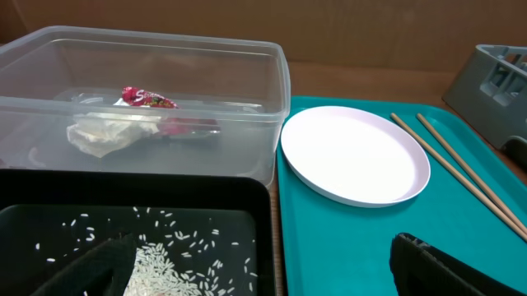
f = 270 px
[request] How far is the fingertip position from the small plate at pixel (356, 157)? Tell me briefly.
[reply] Around 0.284 m to the small plate.
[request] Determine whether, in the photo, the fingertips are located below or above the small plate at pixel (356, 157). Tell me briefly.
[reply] In the photo, the fingertips are below the small plate at pixel (356, 157).
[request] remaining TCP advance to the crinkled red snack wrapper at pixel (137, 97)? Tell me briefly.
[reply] The crinkled red snack wrapper at pixel (137, 97): 0.257 m.
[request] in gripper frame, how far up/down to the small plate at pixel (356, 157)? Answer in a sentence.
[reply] The up/down move of the end effector in its own frame that lines it up with the small plate at pixel (356, 157) is 0.093 m down.
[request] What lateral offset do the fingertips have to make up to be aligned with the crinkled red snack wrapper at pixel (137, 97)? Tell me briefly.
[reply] From here, 0.159 m to the left.
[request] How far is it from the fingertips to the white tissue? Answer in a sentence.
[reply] It's 0.235 m.
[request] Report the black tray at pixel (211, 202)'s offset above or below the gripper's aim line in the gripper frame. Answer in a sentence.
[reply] For the arm to point straight at the black tray at pixel (211, 202), its up/down shift in the gripper's own frame is 0.095 m down.
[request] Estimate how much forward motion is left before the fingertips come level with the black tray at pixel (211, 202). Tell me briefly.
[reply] Roughly 0.147 m ahead of the tips.
